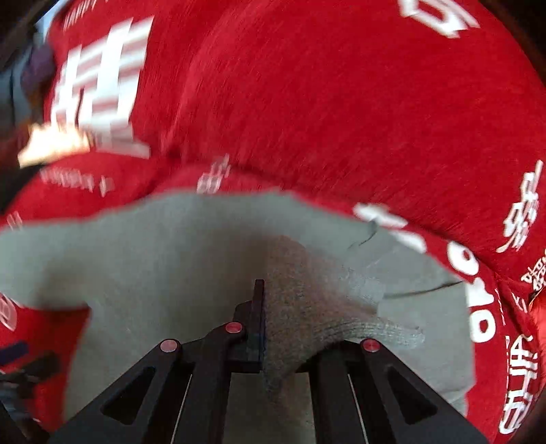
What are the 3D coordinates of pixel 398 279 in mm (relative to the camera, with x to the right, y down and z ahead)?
(137, 50, 188)

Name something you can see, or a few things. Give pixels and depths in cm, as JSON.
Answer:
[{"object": "grey garment", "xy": [136, 256], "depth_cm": 16.3}, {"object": "red printed cloth", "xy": [341, 119], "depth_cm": 19.9}]

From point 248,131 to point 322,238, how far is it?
16.1cm

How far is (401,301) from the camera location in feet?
0.56

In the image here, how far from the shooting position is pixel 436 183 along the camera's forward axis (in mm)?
205

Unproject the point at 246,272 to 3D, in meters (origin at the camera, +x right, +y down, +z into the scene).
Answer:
(-0.019, 0.033, 0.174)

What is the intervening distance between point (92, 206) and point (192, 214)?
16.6 cm

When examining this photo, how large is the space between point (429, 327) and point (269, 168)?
0.28m

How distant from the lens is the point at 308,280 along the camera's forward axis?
0.12 metres

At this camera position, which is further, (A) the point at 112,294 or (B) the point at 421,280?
(B) the point at 421,280

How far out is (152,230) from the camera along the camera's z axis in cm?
18.6

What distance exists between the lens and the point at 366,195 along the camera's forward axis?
263mm

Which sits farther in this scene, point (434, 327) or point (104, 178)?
point (104, 178)

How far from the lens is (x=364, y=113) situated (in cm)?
18.6

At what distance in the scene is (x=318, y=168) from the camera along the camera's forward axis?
0.26 m

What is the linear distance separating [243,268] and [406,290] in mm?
170

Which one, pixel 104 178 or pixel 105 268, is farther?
pixel 104 178

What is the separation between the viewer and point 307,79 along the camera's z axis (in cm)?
18.1
